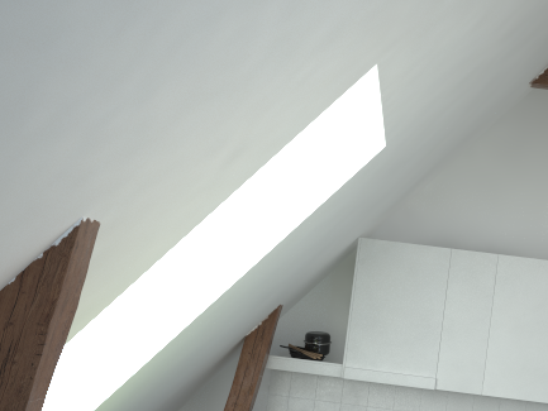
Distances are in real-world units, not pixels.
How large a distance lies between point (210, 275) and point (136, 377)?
2.01 ft

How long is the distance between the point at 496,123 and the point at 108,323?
3487mm

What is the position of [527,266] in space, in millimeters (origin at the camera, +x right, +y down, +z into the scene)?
(1606, 381, 7020)

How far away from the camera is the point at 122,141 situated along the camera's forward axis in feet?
8.59

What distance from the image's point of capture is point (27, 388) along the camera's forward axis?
2802 millimetres

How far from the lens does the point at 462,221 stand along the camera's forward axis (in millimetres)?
7568

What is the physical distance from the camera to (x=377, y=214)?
22.9 ft

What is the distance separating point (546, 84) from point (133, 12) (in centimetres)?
547

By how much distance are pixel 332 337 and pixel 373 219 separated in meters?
1.00

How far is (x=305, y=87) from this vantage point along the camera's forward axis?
11.1 ft

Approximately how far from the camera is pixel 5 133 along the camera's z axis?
2140 millimetres

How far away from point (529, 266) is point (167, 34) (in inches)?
201

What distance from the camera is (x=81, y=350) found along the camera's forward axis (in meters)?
5.24

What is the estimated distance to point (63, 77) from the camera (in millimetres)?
2128

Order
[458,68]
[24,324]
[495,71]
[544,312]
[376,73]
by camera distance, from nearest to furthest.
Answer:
[24,324] → [376,73] → [458,68] → [495,71] → [544,312]

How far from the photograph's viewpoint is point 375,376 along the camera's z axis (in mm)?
7018

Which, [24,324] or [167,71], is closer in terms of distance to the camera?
[167,71]

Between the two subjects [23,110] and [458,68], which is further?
[458,68]

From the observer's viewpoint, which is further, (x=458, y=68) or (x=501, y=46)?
(x=501, y=46)

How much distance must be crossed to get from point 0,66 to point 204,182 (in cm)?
152

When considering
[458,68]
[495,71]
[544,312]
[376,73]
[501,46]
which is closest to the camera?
[376,73]

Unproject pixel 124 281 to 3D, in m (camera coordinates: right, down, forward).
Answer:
(-0.48, 0.25, 3.68)

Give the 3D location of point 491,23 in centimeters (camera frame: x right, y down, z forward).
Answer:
(91, -76, 468)
